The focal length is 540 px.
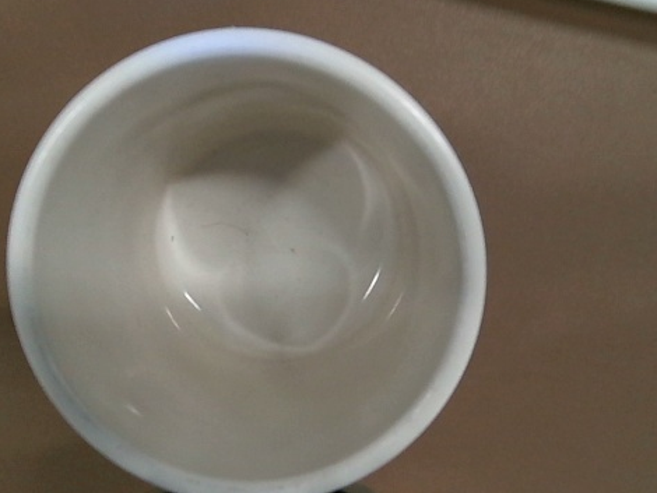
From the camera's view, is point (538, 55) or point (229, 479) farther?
point (538, 55)

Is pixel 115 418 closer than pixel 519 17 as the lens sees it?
Yes

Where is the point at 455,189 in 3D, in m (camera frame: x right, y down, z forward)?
(0.028, -0.013, 0.121)

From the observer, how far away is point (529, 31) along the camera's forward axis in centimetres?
17.8

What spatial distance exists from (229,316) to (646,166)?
14.5cm

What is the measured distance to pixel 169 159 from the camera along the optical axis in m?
0.154

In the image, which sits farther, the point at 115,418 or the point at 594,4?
the point at 594,4

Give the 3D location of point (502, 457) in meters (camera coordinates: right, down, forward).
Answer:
(0.063, 0.076, 0.195)

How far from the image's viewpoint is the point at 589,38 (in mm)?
178

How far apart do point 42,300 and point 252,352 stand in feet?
0.229

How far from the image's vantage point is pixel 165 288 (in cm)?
16.2

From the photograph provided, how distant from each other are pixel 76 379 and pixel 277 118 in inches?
3.46

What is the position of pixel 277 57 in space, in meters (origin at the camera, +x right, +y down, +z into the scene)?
(-0.011, -0.040, 0.116)

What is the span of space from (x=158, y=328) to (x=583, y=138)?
14.8 cm

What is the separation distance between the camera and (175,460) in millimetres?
114

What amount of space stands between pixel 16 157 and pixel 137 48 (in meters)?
0.057

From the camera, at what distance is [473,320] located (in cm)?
12.1

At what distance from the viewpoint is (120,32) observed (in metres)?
0.177

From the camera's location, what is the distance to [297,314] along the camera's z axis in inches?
6.69

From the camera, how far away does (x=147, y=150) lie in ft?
0.464
